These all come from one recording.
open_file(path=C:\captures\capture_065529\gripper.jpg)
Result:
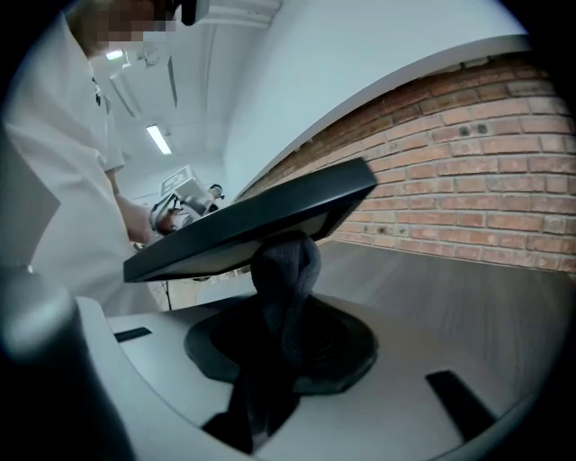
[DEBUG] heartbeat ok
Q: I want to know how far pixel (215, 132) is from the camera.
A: 2.52 m.
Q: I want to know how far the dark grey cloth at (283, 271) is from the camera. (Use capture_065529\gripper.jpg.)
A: 0.09 m.
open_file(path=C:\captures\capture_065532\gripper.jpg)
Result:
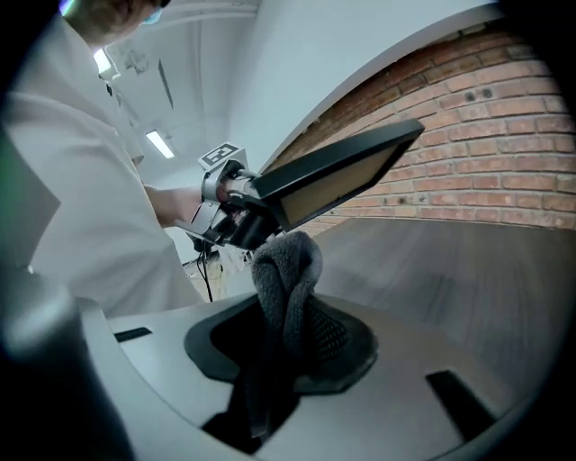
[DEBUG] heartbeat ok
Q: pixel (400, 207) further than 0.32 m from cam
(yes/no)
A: Yes.
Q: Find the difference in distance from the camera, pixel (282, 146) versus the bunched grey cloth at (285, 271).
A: 1.00 m.
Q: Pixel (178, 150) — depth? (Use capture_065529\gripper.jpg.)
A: 2.68 m.
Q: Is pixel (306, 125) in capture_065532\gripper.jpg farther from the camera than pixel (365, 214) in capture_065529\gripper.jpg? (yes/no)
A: Yes.
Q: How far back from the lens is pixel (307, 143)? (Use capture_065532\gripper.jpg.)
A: 0.96 m.
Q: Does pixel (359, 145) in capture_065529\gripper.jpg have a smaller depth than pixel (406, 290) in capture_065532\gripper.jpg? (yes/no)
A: No.
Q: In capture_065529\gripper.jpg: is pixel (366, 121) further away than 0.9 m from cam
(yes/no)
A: No.
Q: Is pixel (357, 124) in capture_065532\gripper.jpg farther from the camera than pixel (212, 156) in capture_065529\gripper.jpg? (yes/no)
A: No.
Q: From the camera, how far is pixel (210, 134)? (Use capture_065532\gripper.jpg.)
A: 2.57 m.
